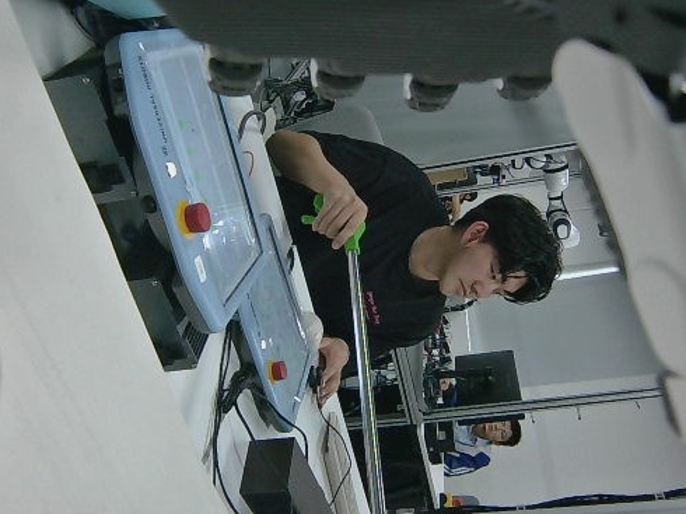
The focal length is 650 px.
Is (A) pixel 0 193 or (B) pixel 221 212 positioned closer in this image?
(A) pixel 0 193

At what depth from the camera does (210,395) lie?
2.701 feet

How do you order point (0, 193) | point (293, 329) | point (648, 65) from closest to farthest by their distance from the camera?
point (648, 65) < point (0, 193) < point (293, 329)

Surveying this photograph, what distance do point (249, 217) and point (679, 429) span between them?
0.766 metres

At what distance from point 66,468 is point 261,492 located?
1.541ft

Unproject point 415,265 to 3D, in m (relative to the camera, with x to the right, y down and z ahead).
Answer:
(0.154, 0.018, 1.374)

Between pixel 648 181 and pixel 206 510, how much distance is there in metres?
0.624

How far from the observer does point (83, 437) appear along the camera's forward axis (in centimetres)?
46.5

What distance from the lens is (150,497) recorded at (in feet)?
1.767

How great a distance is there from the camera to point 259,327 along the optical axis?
926 mm

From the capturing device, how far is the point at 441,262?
134.2cm

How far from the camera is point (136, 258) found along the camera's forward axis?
632mm

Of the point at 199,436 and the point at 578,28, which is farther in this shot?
the point at 199,436

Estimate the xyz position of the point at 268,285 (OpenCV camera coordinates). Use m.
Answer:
(-0.111, 0.041, 0.971)

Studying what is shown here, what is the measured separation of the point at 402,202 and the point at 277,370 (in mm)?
542

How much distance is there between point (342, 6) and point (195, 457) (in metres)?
0.601

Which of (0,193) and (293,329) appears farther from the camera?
(293,329)

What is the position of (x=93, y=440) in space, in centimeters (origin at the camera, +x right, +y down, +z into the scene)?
(-17.8, 13.1, 47.5)

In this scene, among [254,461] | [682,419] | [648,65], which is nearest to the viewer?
[648,65]

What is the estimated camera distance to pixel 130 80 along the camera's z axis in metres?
0.565

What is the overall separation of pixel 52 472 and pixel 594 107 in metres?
0.441

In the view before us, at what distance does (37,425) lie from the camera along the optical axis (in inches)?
16.59

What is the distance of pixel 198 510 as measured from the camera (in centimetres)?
61.2
